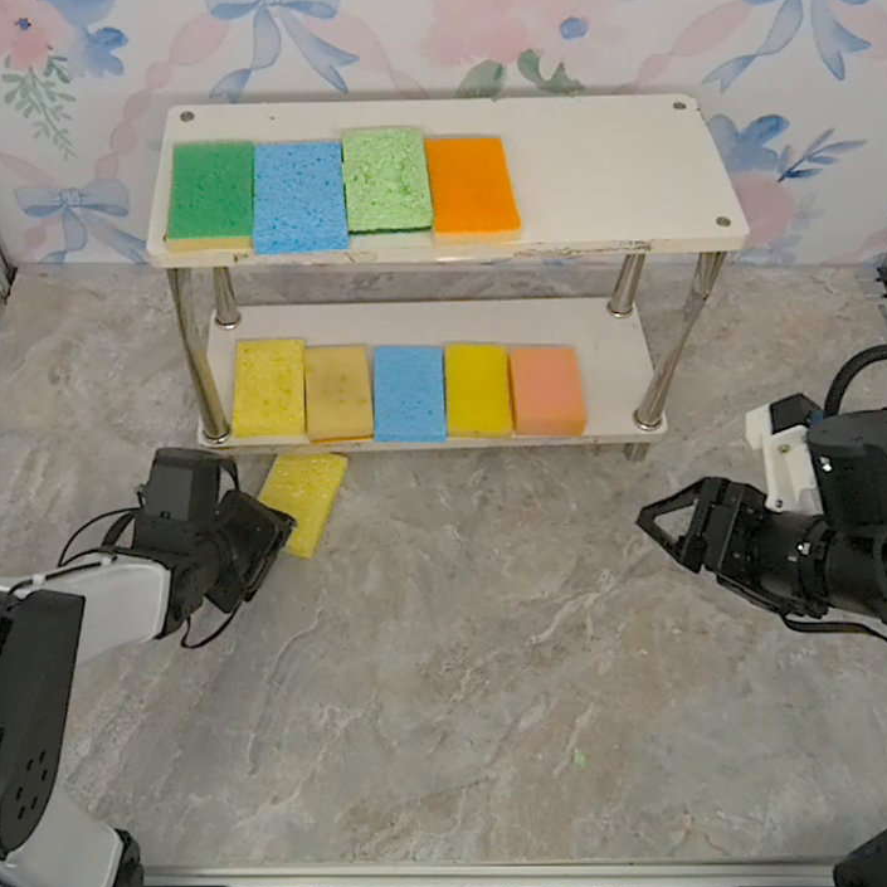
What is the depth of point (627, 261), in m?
1.05
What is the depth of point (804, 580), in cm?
59.9
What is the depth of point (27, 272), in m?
1.25
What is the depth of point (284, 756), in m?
0.85
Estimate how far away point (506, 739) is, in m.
0.86
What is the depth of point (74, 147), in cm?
112.1
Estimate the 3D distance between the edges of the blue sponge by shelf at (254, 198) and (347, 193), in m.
0.08
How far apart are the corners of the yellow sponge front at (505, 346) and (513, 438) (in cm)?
11.0
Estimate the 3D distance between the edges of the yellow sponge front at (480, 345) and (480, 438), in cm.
11.1
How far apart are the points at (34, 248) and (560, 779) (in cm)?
91.4
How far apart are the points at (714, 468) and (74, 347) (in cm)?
76.9
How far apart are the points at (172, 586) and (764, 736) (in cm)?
56.0
